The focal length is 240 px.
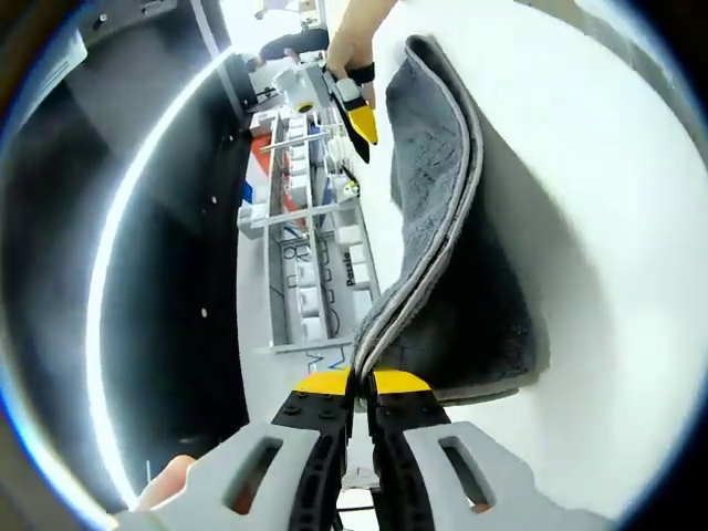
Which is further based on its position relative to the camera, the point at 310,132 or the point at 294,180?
the point at 310,132

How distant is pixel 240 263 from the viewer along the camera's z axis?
322.3 centimetres

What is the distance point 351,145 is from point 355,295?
1838 millimetres

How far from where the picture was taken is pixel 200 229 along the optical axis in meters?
2.578

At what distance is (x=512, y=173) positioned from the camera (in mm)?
133

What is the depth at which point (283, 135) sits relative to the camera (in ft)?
13.465

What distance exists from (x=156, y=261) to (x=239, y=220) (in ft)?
4.215

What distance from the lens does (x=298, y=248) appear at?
3.257 meters

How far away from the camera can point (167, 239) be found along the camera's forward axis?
195.5cm

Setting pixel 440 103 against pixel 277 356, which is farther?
pixel 277 356

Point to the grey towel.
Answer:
[443, 189]

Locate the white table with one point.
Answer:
(608, 199)

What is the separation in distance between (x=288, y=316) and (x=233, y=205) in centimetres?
214.3

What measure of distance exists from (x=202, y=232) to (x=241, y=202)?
4.281ft

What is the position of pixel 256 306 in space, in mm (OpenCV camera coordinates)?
(-1401, 567, 2960)

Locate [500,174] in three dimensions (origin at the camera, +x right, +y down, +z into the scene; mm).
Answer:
(110, -71, 148)

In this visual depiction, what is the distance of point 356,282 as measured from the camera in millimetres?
2623

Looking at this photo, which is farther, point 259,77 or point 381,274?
point 259,77

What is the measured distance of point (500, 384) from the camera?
14.3 cm
